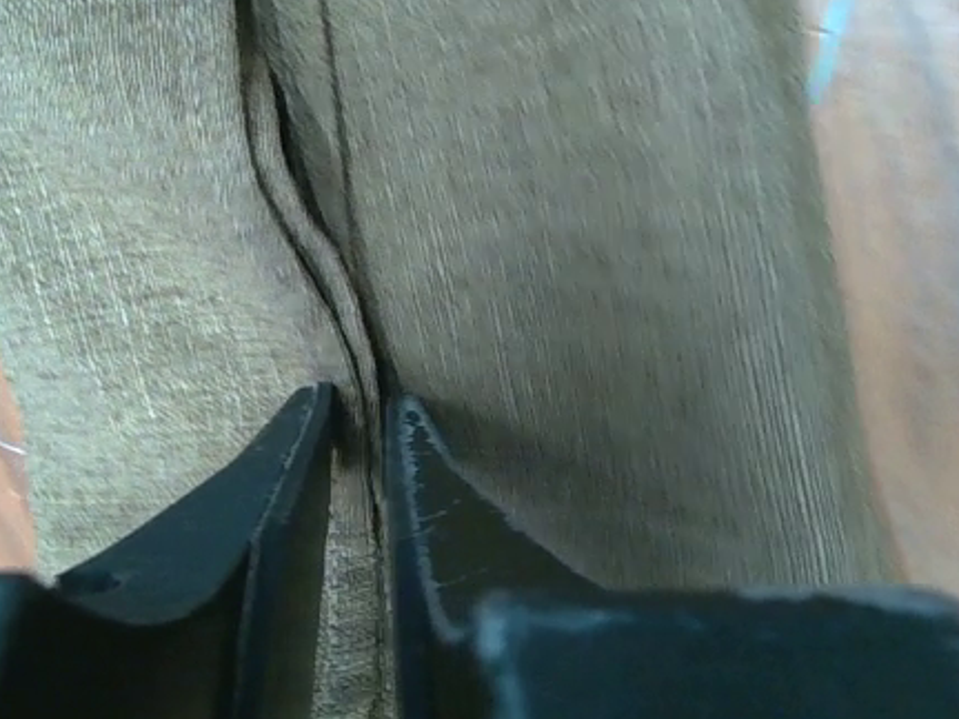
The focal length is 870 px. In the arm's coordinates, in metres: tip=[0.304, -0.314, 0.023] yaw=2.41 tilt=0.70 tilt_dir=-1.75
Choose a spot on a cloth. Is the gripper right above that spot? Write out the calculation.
Cloth: at (376, 76)
Where the gripper would land: (360, 413)
Offset right in the picture ~ 0.002 m
Offset up in the picture ~ 0.056 m
Picture right, in the arm's axes = (cos(yaw), sin(yaw)) = (cos(2.41), sin(2.41)) = (-0.744, 0.668)
Picture up, in the arm's axes = (-sin(yaw), cos(yaw)) = (-0.668, -0.744)
Move = offset right * picture right + offset up * picture up = 0.002 * (-0.744, 0.668) + 0.056 * (-0.668, -0.744) = (-0.039, -0.040) m
Target = tip + move = (0.304, -0.314) + (-0.039, -0.040) = (0.265, -0.354) m
Distance to move = sqrt((-0.039)**2 + (-0.040)**2) = 0.056 m
Lined up (within 0.02 m)? 0.056 >= 0.02, so no
